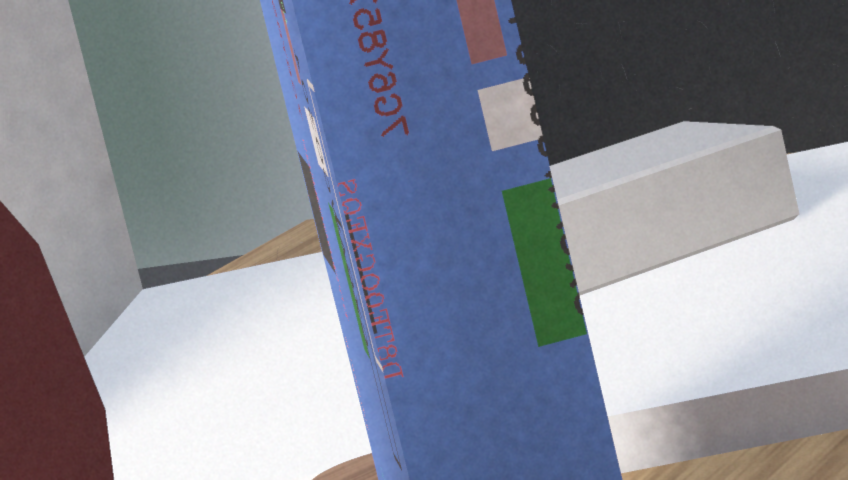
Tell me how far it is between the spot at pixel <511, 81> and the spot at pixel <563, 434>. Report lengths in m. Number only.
0.067
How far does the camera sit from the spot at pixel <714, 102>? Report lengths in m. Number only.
1.337
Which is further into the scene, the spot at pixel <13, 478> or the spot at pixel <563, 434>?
spot at pixel <563, 434>
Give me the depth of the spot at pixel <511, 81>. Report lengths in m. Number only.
0.609
